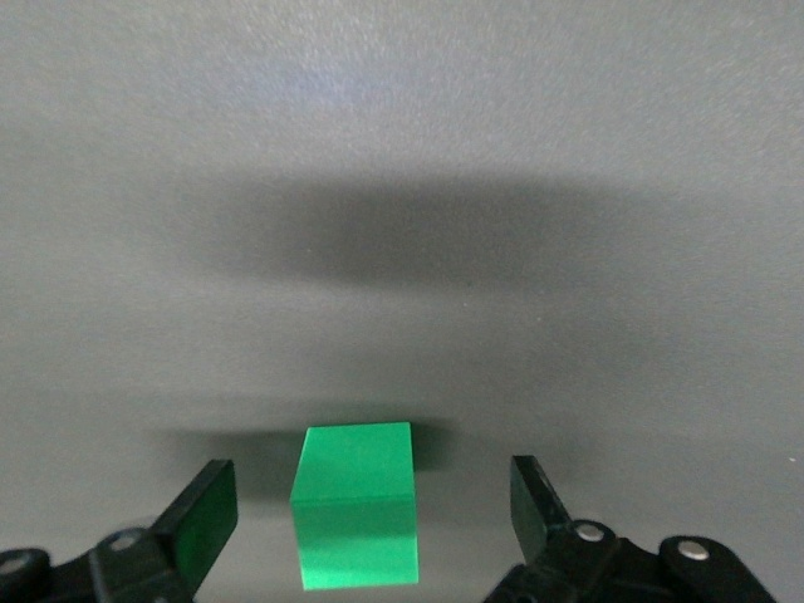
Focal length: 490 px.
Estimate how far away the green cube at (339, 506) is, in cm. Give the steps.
Actual span ~ 3.5 cm
Edge pixels: (292, 510), (416, 502)
Span in the image = sqrt((416 - 292)**2 + (510 - 502)**2) = 124 px
Depth = focal length * actual span / span in the image = 490 * 3.5 / 124 = 13.8 cm
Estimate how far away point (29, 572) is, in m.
0.097
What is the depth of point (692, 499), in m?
0.179
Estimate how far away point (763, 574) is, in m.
0.194
